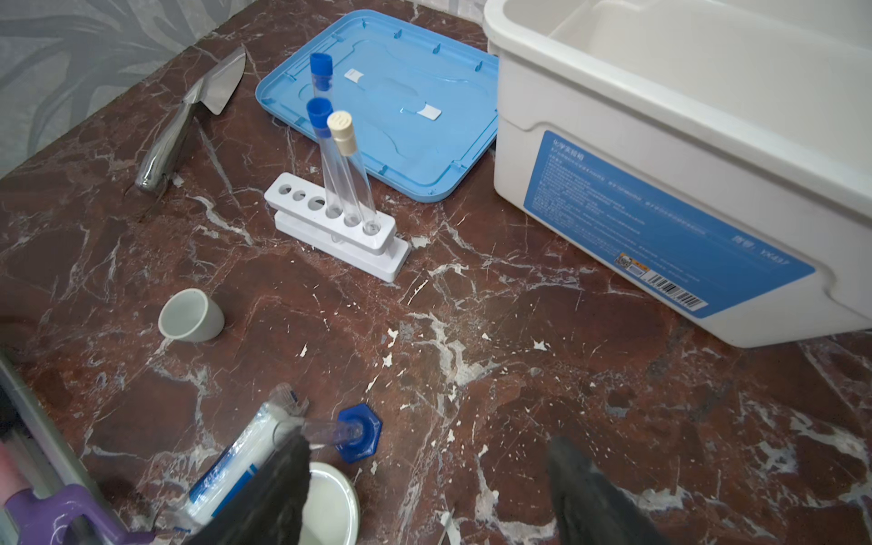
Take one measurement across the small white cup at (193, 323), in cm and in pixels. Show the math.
Real size ≈ 5.0 cm
Edge pixels: (169, 299), (209, 339)
Size in pixels = √((209 - 169)² + (339 - 299)²) = 57 px
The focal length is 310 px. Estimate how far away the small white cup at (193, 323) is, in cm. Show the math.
Depth = focal length × real size / size in pixels = 310 × 5.0 / 57 = 27.2 cm
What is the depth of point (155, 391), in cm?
29.1
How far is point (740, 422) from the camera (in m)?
0.251
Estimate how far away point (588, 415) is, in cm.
26.0
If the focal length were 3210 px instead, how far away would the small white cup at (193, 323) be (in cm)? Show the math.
Depth = focal length × real size / size in pixels = 3210 × 5.0 / 57 = 281.6 cm
